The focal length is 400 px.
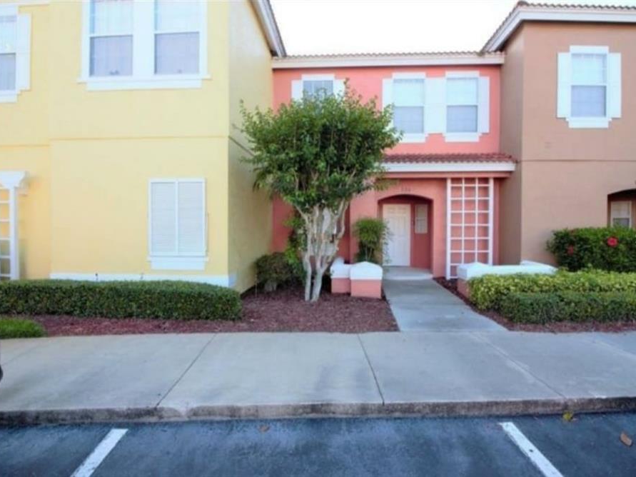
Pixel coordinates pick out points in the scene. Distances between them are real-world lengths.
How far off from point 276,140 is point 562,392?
19.1ft

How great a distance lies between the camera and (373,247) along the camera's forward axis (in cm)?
1036

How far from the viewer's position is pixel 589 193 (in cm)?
1016

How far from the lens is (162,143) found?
26.0 ft

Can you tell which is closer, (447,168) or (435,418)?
(435,418)

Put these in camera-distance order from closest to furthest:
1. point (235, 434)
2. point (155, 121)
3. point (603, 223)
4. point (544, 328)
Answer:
point (235, 434) < point (544, 328) < point (155, 121) < point (603, 223)

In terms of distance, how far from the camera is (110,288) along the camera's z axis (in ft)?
22.7

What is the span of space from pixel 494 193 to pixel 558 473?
9.74m

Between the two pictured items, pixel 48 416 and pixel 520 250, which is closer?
pixel 48 416

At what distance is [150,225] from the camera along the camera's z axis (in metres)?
7.94

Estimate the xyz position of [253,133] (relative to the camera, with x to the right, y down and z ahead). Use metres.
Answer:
(-1.20, -1.97, 7.50)

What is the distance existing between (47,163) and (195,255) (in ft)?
14.2

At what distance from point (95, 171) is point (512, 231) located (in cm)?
1021

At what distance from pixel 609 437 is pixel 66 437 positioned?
4719 millimetres

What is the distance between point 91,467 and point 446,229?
10.2 metres

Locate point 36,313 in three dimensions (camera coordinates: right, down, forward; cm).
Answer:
(-481, 127, 701)

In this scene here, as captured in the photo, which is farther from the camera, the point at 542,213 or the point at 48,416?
the point at 542,213

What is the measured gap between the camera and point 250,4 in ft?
30.4

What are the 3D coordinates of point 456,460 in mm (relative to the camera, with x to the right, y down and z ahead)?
(1092, 1743, 3094)

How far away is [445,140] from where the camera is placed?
38.5ft

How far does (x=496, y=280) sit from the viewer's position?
292 inches

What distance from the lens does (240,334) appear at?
6114 millimetres

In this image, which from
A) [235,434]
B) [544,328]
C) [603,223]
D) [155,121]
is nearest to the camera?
[235,434]
